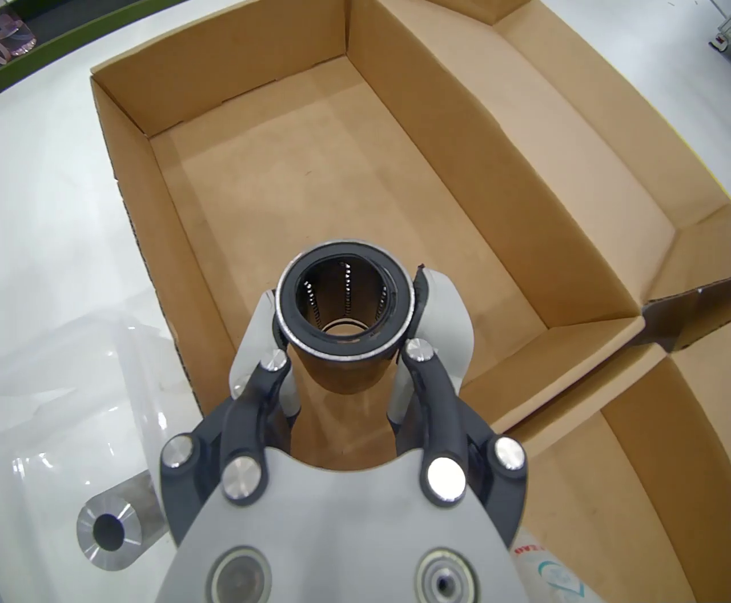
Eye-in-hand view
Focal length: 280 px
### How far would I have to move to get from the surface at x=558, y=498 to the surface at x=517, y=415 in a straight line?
10.9 centimetres

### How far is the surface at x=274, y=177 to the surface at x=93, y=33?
73.7 centimetres

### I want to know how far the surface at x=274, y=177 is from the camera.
22.2 centimetres

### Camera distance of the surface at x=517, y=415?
11.5 centimetres

